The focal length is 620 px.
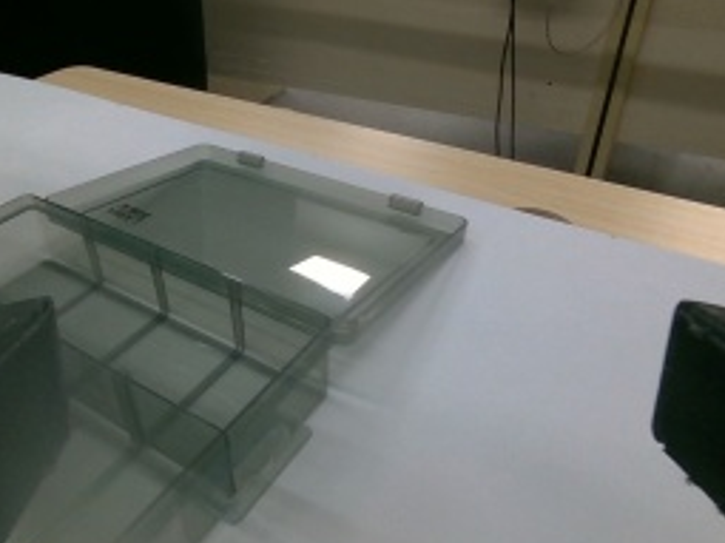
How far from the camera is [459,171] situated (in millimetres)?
468

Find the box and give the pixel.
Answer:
[98,353]

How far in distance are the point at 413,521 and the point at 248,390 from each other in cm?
8.7

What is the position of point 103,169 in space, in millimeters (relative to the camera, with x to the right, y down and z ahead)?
(-183, -72, 421)

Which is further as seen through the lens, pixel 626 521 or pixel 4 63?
pixel 4 63

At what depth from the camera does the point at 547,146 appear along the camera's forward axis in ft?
5.107

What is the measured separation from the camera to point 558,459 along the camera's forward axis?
0.786ft

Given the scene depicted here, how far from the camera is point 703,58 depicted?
4.311ft

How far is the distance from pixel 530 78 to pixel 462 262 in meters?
1.223

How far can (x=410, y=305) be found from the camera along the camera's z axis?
30.8 cm

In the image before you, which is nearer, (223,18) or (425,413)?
(425,413)

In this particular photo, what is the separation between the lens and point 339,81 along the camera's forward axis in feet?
5.254

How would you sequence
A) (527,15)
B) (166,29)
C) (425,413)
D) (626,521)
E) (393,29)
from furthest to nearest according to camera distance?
(393,29), (527,15), (166,29), (425,413), (626,521)

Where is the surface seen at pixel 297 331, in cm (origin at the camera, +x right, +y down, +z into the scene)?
(-2.7, 2.4, 24.8)

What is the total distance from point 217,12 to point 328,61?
1.085ft

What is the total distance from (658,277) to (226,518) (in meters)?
0.245

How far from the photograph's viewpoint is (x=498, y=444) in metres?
0.243

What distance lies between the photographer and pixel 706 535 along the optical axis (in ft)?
0.709
